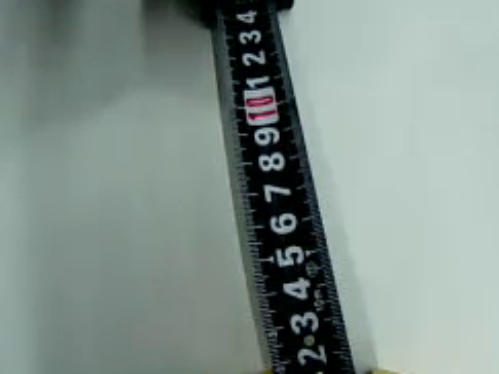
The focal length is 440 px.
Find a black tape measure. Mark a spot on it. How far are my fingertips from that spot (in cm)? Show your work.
Where the fingertips would meet: at (324, 369), depth ≈ 12.5 cm
Black tape measure: at (284, 243), depth ≈ 12.5 cm
Ahead = object depth - fingertip depth = 12.5 - 12.5 = 0.0 cm
Right of the fingertips ≈ -1.2 cm
Down from the fingertips ≈ -4.1 cm
Straight-line distance = sqrt(ahead^2 + right^2 + down^2) = sqrt(0.0^2 + (-1.2)^2 + (-4.1)^2) = 4.3 cm
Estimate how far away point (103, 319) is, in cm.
13.4
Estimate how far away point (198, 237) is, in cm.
14.2
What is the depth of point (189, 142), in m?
0.153
